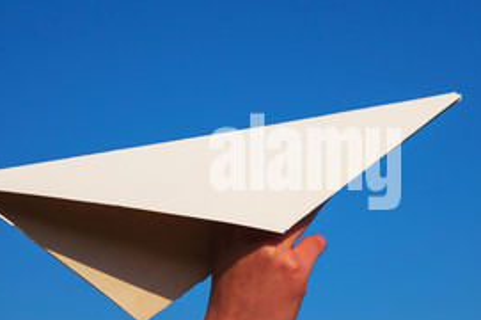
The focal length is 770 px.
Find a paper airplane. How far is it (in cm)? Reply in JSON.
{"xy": [185, 196], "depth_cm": 42.2}
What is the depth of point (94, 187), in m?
0.42
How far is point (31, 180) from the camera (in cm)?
41.5
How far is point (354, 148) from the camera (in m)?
0.45
